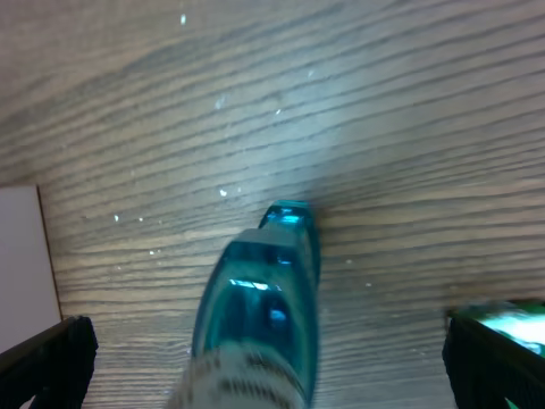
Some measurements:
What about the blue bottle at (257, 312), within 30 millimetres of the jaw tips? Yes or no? Yes.
